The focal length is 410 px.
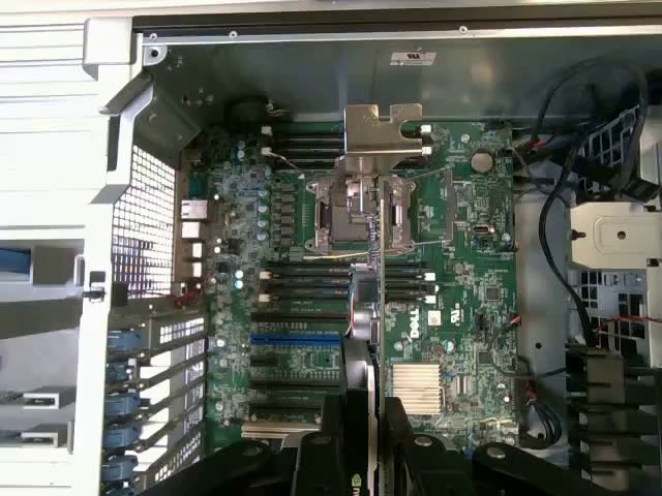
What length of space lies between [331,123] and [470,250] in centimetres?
17.7

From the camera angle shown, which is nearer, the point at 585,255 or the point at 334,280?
the point at 585,255

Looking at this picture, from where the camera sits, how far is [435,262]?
0.37m

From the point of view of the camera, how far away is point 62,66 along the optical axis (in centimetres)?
43.3

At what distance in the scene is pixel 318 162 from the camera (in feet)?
1.27

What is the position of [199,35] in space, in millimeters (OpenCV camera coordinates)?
(-80, -133, 247)

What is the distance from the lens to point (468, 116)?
1.227ft

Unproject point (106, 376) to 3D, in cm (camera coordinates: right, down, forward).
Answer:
(-13.1, 7.2, 23.5)

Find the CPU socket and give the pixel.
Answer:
[357,212]

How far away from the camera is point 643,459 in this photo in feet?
0.89

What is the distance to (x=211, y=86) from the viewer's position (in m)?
0.32

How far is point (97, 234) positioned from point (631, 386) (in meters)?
0.36

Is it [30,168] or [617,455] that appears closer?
[617,455]

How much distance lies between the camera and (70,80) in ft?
1.42

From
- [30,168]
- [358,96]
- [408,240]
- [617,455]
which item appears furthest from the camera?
[30,168]

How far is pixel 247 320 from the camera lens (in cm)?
38.3

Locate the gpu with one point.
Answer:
(375, 311)

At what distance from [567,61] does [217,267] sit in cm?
31.8

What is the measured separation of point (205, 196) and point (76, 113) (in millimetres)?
185
